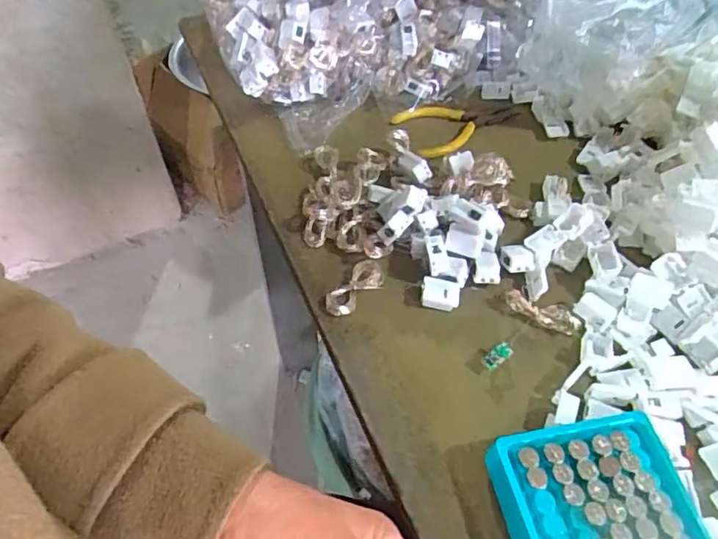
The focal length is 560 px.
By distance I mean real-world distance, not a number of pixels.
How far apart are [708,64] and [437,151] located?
219 mm

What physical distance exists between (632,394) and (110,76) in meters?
0.998

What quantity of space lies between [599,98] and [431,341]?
0.924ft

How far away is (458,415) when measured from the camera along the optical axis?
14.07 inches

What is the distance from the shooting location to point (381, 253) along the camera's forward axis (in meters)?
0.416

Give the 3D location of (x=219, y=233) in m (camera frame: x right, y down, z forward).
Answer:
(-0.339, -0.087, 1.357)

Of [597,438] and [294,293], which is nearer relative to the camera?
[597,438]

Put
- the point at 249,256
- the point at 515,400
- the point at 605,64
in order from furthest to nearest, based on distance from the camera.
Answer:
the point at 249,256 > the point at 605,64 > the point at 515,400

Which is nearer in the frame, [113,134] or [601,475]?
[601,475]

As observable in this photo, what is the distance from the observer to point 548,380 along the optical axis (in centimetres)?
36.9

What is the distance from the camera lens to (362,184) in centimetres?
44.0

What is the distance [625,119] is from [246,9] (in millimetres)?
343

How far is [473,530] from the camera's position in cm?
31.7

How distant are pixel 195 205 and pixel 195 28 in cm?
82.2

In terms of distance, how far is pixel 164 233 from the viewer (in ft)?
4.458

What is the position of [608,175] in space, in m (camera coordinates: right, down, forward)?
(0.214, -0.080, 0.477)

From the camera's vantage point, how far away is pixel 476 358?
0.379 metres

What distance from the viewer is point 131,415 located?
253 mm

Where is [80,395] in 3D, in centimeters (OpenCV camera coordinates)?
(-12.7, 5.8, 25.5)

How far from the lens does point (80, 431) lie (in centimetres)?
24.3

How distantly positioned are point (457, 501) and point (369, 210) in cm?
22.4

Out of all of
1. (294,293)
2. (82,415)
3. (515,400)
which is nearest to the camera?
(82,415)

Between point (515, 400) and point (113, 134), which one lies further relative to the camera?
point (113, 134)
